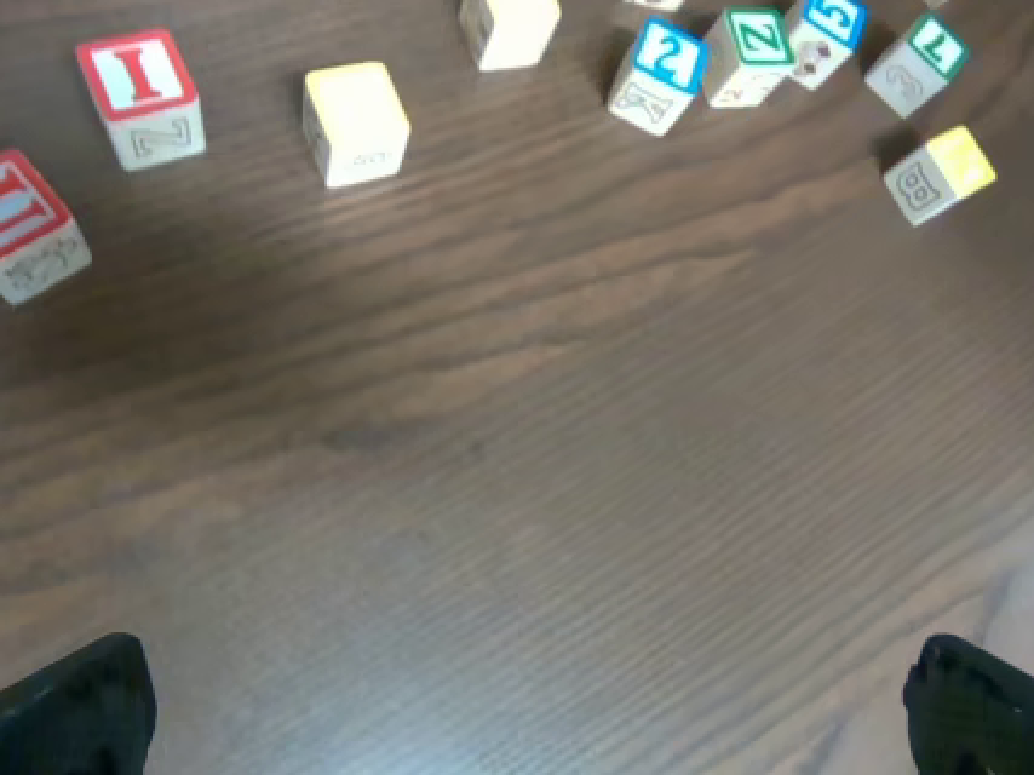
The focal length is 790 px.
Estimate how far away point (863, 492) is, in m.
0.338
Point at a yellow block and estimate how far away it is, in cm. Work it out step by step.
Pixel: (962, 161)
Edge pixels: (944, 134), (978, 188)
Size in pixels = sqrt((978 - 944)^2 + (188 - 134)^2) = 64 px
True size: about 2.9 cm
Distance = focal length * true size / size in pixels = 790 * 2.9 / 64 = 35.8 cm
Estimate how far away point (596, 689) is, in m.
0.282
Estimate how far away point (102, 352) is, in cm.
26.1
